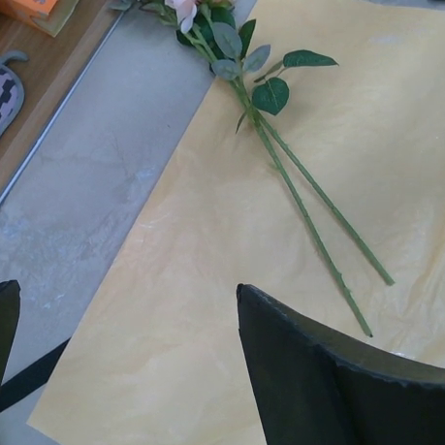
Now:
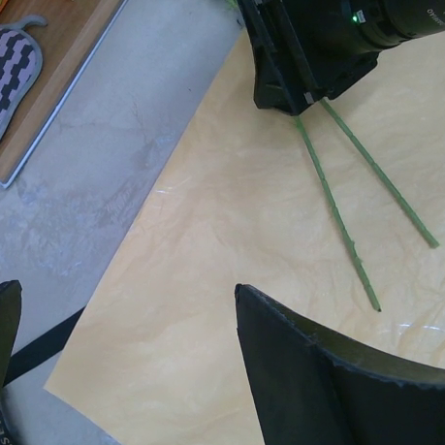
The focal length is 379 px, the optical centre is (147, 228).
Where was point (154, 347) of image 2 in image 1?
[138, 379]
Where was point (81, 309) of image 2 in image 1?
[65, 342]
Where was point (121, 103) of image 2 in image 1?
[103, 137]
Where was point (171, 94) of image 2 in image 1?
[151, 130]
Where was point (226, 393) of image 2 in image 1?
[209, 422]
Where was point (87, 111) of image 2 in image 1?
[69, 144]
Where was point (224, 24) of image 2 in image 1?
[201, 65]
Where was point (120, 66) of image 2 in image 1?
[101, 101]
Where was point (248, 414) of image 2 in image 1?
[230, 442]
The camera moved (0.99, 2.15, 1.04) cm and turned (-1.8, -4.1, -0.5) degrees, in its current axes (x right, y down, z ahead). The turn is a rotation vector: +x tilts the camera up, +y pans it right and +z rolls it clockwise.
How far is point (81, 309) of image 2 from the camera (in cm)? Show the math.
Same point in image 1: (65, 342)
Lens distortion: small
Corrected for the turn = (65, 342) rotated by (1.8, 4.1, 0.5) degrees = (93, 327)
Shift in y = 327 - 309 = 18 px
Pixels from centre = 327 - 228 = 99 px
Depth = (focal length * move down - pixels from centre * move ahead) / shift = (379 * 2.15 - 99 * 1.04) / 18 = (814.85 - 102.96) / 18 = 711.89 / 18 = 39.5 cm
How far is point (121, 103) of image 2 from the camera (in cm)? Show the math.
Same point in image 1: (103, 137)
Lens distortion: small
Corrected for the turn = (103, 137) rotated by (1.8, 4.1, 0.5) degrees = (131, 125)
Shift in y = 125 - 103 = 22 px
Pixels from centre = 125 - 228 = -103 px
Depth = (focal length * move down - pixels from centre * move ahead) / shift = (379 * 2.15 - (-103) * 1.04) / 22 = (814.85 - (-107.12)) / 22 = 921.97 / 22 = 41.9 cm
